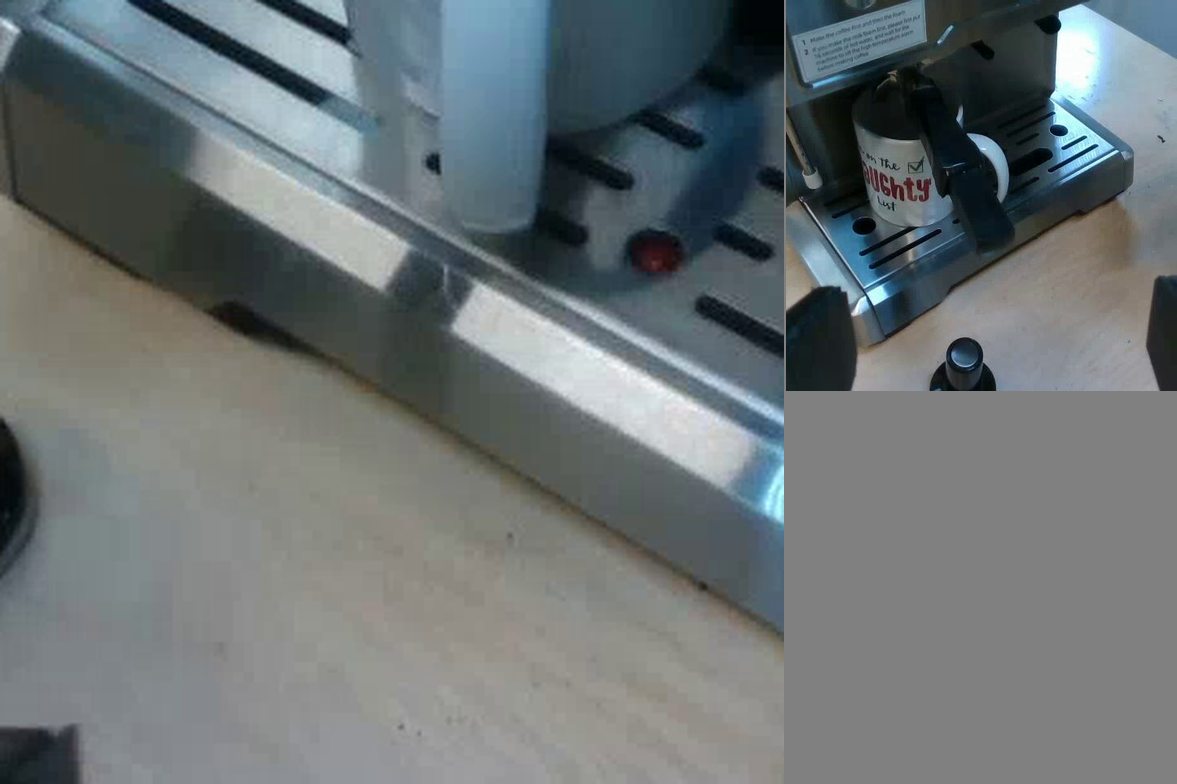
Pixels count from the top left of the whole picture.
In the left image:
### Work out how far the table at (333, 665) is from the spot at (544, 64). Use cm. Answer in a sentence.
I get 13.2 cm.

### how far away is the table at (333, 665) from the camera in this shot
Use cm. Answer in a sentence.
The depth is 30.9 cm.

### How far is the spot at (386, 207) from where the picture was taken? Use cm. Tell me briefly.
30.1 cm, roughly.

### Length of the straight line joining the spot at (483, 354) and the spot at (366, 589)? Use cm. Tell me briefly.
Approximately 5.8 cm.

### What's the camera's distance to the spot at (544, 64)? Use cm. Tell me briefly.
Around 23.6 cm.

